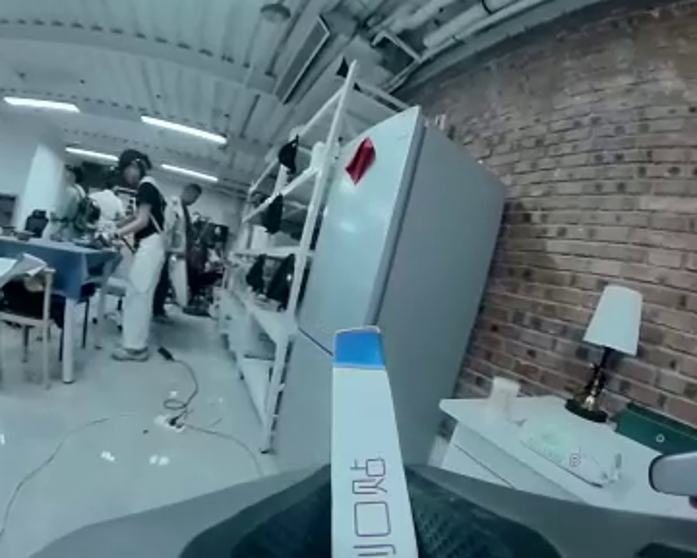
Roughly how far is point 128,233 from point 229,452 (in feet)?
5.782

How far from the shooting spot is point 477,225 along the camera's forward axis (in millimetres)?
1108

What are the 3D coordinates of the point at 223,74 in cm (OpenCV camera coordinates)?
(-143.1, -239.3, 298.0)

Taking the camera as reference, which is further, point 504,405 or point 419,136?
point 419,136

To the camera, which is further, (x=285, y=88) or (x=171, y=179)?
(x=171, y=179)

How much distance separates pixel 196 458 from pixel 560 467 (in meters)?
1.503

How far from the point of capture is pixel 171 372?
2.037m

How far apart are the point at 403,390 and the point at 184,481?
41.32 inches

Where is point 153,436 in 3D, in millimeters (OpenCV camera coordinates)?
(-1041, 797, 1242)

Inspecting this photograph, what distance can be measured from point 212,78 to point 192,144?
1.531 m

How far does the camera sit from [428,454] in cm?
116.9

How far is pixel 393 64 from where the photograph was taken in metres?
2.131

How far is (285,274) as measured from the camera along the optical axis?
4.518ft

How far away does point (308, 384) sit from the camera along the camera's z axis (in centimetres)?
113.5

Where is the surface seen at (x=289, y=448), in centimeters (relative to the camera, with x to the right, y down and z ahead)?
(-27.9, 77.0, 118.7)

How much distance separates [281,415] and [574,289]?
140.6cm

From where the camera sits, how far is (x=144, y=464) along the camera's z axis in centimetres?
102.7

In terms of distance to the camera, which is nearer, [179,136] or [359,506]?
[359,506]

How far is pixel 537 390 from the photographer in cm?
92.3

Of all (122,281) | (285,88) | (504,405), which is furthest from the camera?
(285,88)

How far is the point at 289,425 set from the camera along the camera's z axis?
1.232 metres

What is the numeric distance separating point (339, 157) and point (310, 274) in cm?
57.3

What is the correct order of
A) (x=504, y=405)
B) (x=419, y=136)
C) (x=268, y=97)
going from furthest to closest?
(x=268, y=97) > (x=419, y=136) > (x=504, y=405)
